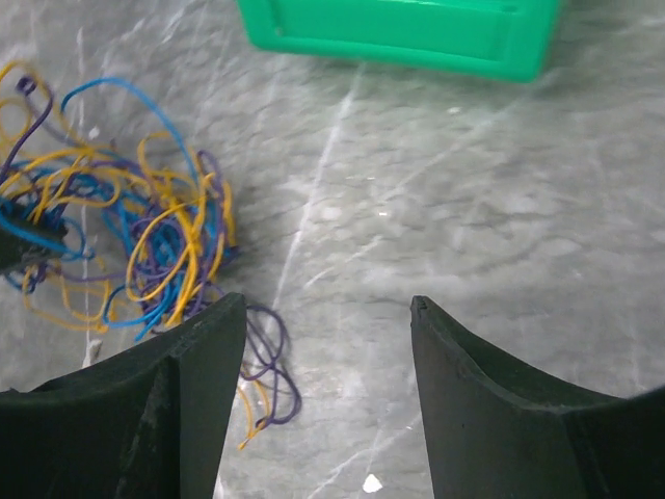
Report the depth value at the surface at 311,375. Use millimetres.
227 mm
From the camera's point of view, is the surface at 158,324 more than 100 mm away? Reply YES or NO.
YES
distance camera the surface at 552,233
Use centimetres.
19.1 cm
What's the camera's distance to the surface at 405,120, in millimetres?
208 mm
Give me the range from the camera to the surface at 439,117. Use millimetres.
204 mm
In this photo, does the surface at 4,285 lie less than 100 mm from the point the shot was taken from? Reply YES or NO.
NO
